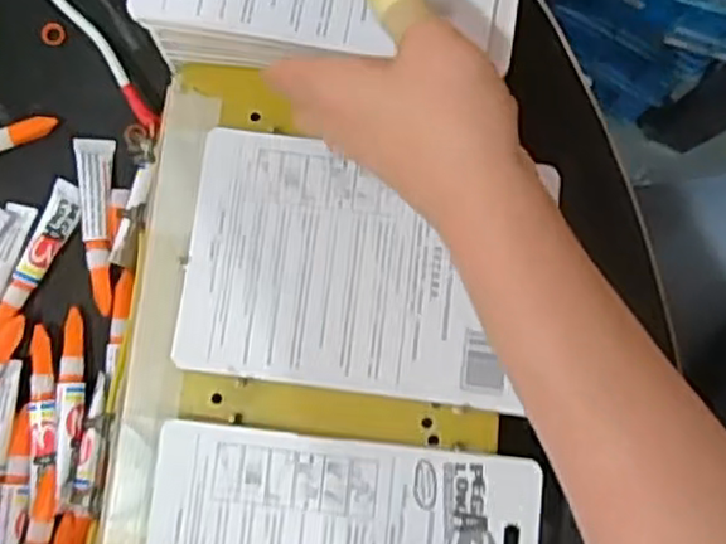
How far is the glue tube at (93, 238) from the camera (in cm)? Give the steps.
Edges: (98, 140), (98, 311)
Physical size ~ 8.5 cm
Size in the image = 311 - 140 = 171 px
Focal length ~ 860 px
Distance from the camera = focal length * physical size / size in the image = 860 * 8.5 / 171 = 42.7 cm
